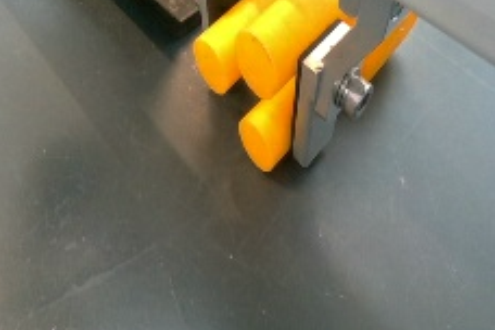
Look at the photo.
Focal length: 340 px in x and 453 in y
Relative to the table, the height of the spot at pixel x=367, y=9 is 0.057 m.
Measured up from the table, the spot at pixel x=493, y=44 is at 0.079 m.
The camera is 0.115 m above the table.
